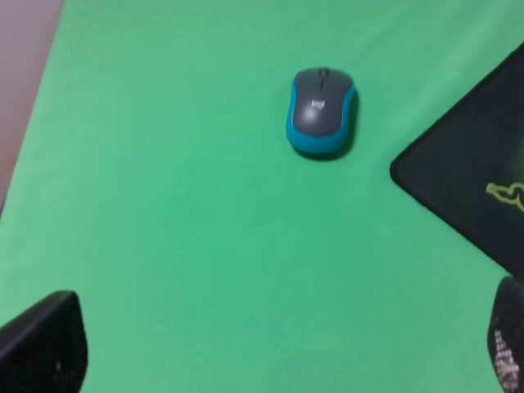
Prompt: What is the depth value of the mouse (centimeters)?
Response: 43.7

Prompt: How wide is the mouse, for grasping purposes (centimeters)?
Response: 5.3

